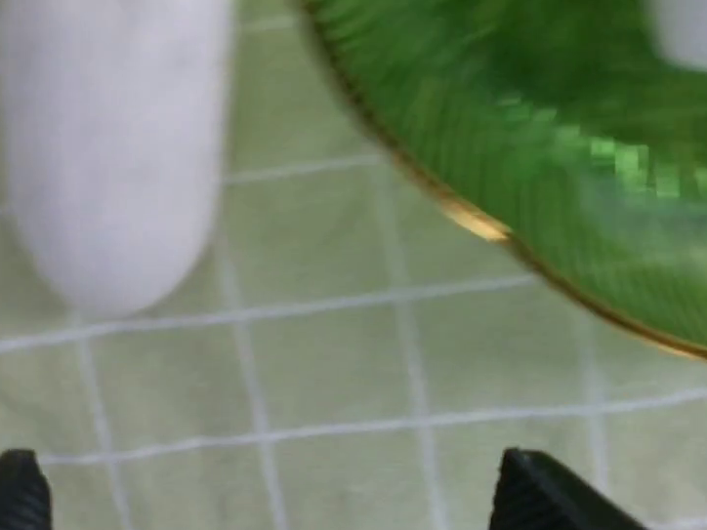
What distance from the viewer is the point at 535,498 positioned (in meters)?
0.103

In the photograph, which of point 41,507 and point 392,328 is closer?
point 41,507

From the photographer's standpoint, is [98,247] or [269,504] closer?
[98,247]

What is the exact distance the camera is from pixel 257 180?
23.9 cm

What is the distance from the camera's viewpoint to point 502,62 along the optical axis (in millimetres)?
226

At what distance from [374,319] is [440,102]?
6.4 cm

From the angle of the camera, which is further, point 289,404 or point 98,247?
point 289,404

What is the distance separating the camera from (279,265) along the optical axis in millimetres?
244

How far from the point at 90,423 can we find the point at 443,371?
0.341 ft

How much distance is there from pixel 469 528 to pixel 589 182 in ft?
0.350

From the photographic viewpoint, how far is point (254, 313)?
0.808 ft

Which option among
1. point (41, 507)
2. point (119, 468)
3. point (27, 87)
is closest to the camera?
point (41, 507)

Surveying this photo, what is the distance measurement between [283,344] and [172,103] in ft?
0.272

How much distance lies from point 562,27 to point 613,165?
1.45 inches

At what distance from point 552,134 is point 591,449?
9.1 centimetres

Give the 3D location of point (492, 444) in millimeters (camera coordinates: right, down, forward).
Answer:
(40, 52, 257)

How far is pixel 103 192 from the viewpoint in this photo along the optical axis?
0.658ft

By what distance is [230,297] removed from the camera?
0.245 m

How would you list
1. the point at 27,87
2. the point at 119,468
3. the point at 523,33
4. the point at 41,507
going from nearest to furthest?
the point at 41,507, the point at 27,87, the point at 523,33, the point at 119,468

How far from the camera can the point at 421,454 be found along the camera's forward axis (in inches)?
10.12

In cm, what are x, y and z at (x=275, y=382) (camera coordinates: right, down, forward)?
(-2.2, 3.4, 25.1)

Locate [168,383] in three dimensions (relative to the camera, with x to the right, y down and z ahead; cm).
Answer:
(-5.3, 3.4, 25.0)

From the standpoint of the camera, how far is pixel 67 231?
0.208 metres
